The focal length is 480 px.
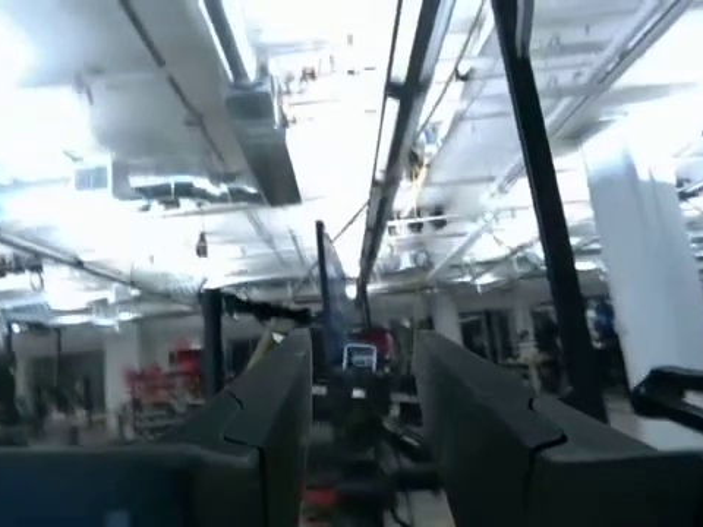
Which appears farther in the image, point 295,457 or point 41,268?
point 41,268

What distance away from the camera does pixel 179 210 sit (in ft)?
10.316

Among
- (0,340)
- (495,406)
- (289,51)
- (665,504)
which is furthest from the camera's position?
(0,340)

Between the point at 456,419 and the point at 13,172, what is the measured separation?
3223 mm

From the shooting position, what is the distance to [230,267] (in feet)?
12.974

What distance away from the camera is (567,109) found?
244.6cm

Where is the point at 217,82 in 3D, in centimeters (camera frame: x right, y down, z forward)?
(-63.6, -85.6, 221.0)

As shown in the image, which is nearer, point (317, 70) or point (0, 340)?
point (317, 70)

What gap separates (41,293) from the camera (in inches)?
141.47

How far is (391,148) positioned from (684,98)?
5.081 feet

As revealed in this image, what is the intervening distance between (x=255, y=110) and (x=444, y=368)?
93.61 inches

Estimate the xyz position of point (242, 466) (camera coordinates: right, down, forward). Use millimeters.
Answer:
(-11, 21, 49)

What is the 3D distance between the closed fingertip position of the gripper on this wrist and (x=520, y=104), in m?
0.719

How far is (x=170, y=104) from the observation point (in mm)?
2294

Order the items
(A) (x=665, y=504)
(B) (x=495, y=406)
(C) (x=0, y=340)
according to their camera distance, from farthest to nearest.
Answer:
(C) (x=0, y=340) → (B) (x=495, y=406) → (A) (x=665, y=504)

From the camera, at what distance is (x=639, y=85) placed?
2.341m

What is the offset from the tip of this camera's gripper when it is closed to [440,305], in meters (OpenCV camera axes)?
(0.645, 0.289, 3.449)

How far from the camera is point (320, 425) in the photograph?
0.709 metres

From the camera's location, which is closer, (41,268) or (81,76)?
(81,76)

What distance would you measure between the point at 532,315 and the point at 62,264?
3.494 metres

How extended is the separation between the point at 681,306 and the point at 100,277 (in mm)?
3885

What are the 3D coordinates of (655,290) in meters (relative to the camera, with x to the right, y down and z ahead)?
(1.650, 0.148, 2.670)

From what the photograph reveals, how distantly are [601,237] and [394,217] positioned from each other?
1.271 metres

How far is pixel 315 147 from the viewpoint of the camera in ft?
8.779

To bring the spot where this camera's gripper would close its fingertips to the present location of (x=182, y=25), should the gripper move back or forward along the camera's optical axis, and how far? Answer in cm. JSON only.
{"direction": "forward", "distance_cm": 178.2}

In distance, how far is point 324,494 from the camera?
0.694 metres

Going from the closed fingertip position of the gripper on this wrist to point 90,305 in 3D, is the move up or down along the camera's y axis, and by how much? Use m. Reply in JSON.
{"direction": "down", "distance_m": 0.314}
